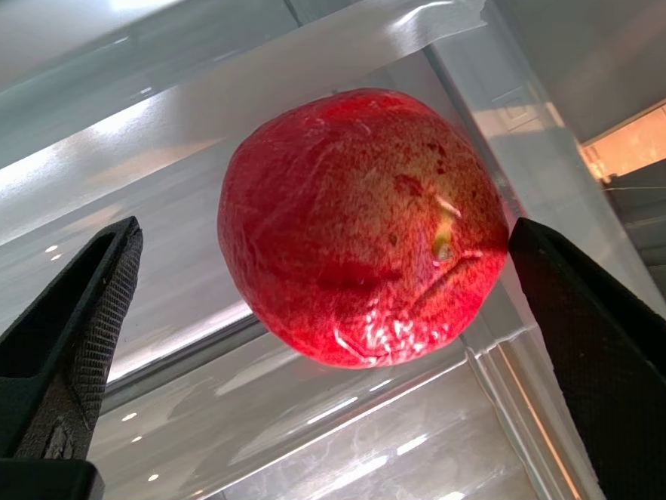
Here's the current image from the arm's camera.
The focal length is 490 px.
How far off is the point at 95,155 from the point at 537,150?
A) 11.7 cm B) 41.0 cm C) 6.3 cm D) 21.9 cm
A
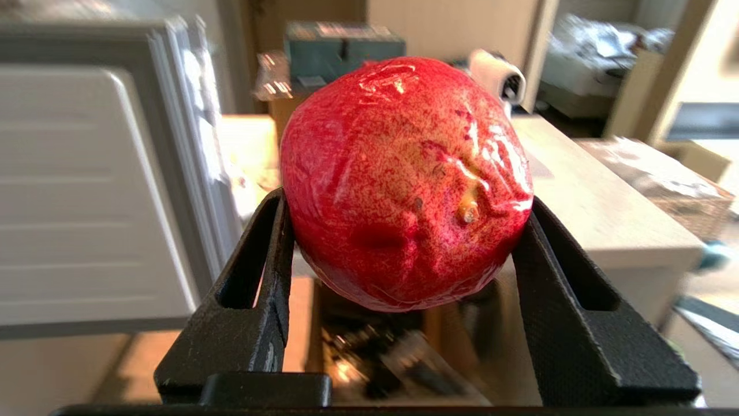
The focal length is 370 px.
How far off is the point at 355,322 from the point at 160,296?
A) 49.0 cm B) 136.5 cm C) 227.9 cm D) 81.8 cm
D
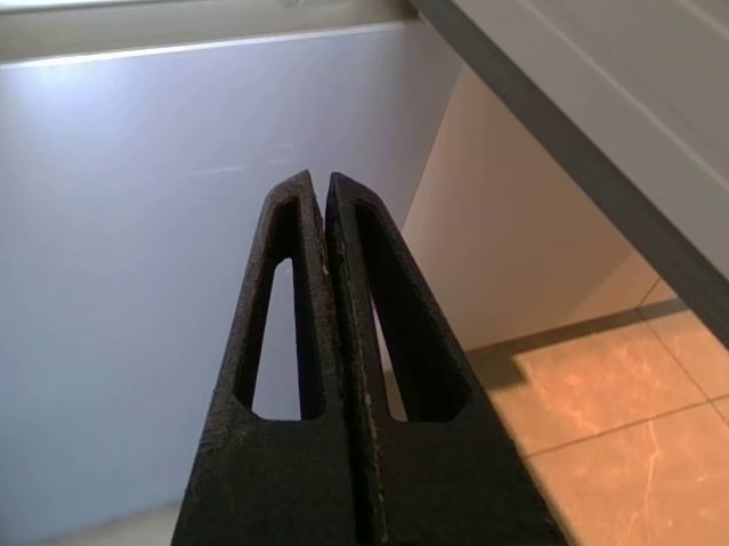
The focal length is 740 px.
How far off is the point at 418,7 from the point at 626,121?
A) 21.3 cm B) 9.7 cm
A
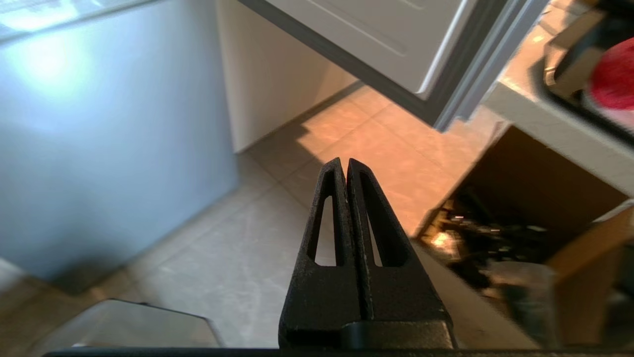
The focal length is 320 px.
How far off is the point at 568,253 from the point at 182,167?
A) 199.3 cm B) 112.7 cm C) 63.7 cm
B
